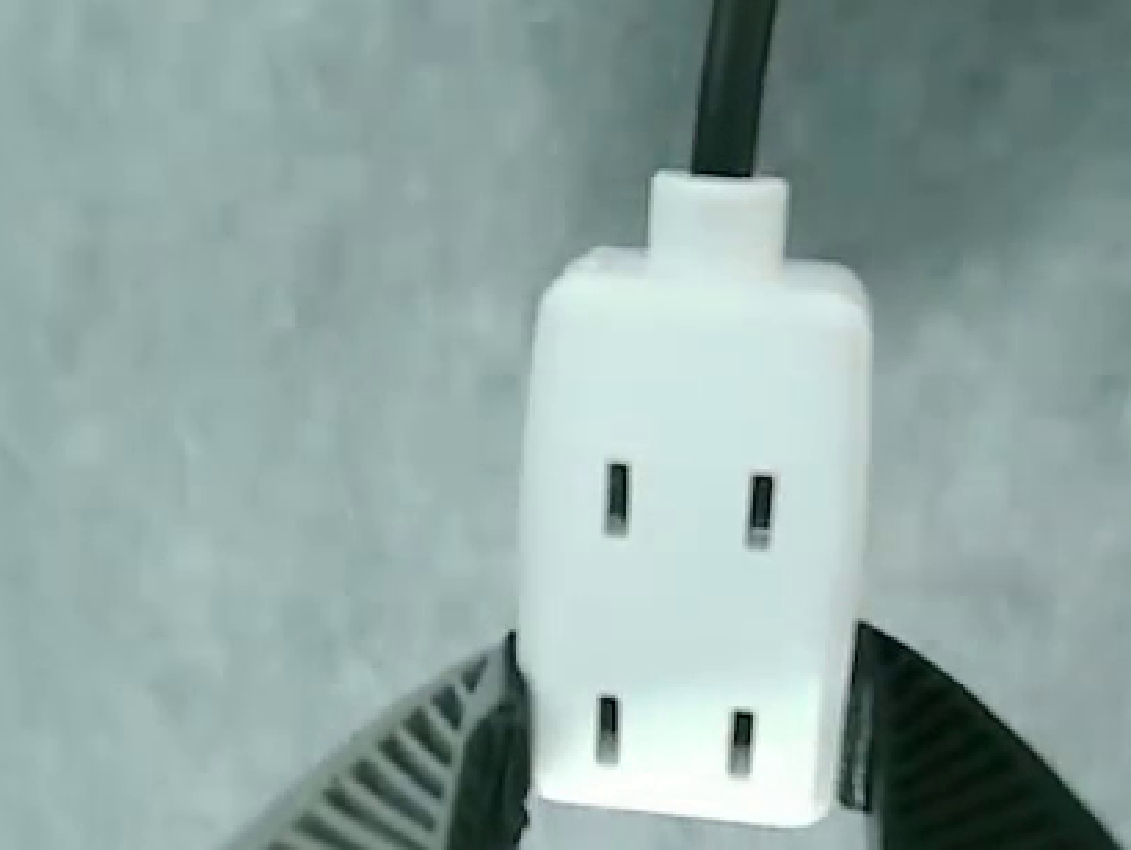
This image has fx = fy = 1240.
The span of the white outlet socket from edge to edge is 3.1 cm.
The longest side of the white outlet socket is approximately 5.9 cm.
